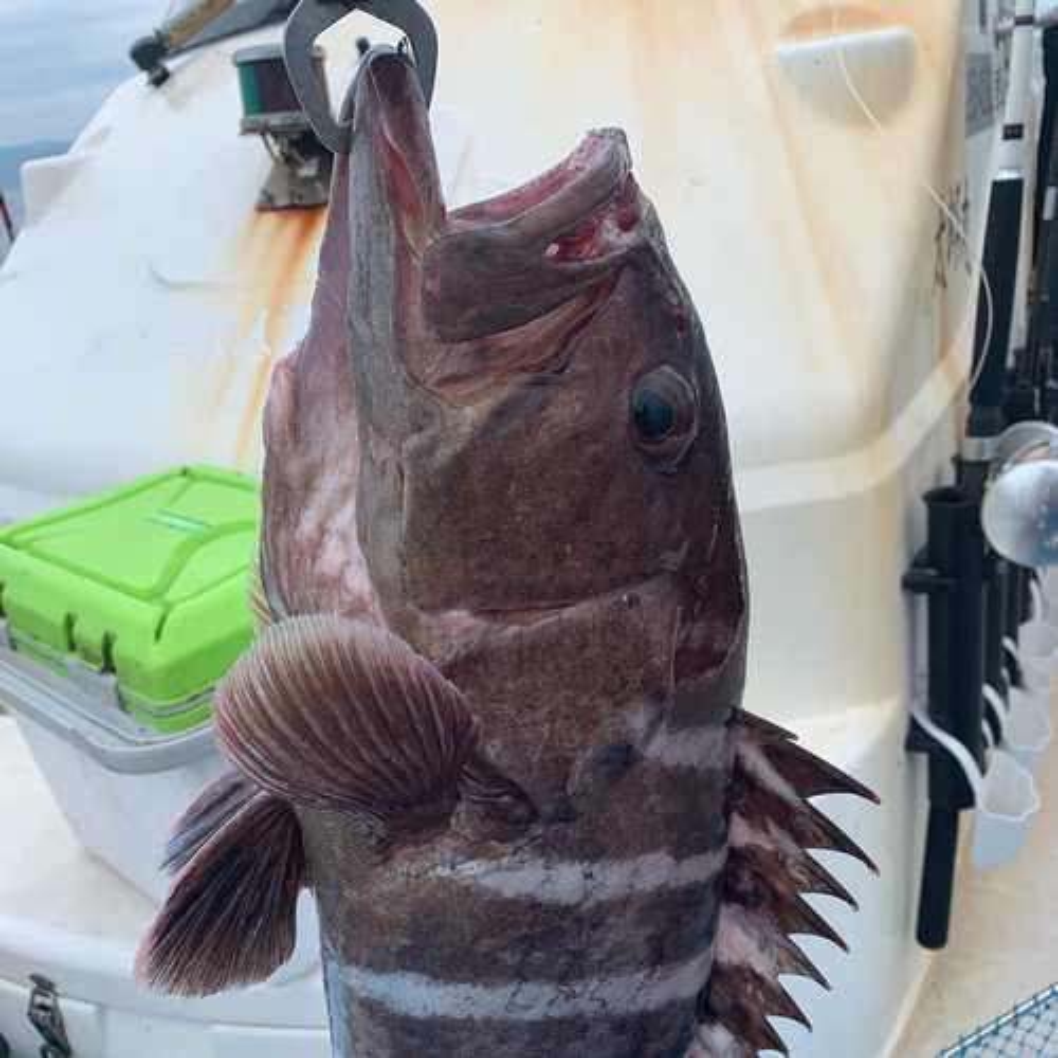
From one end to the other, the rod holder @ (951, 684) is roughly 0.4 meters.
